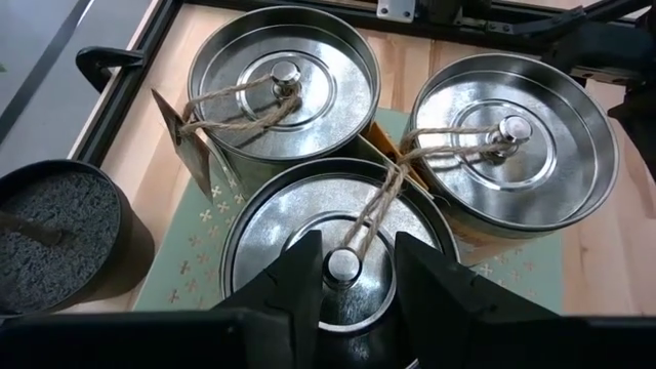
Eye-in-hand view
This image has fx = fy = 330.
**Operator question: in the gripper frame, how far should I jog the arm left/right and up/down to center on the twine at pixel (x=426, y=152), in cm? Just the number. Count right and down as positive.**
(2.5, -2.6)

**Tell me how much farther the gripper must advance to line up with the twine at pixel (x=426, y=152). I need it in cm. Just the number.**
2.1

